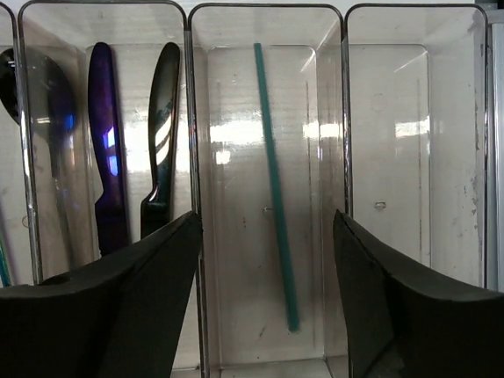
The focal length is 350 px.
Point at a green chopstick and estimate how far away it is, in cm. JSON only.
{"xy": [277, 194], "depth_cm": 23.7}
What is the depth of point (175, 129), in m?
0.23
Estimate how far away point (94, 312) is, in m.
0.07
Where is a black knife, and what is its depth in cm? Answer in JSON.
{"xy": [162, 133], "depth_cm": 22.4}
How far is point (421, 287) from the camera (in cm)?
7.1
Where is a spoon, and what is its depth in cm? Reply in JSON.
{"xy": [40, 98], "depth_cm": 17.8}
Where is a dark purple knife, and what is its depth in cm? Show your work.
Position in the image: (105, 151)
Opposite edges: (94, 150), (120, 147)
Span in pixels = sqrt((120 - 94)**2 + (150 - 147)**2) = 26 px
Physical span ~ 1.6 cm
Distance from the camera = focal length * physical span / span in pixels = 350 * 1.6 / 26 = 21.5 cm
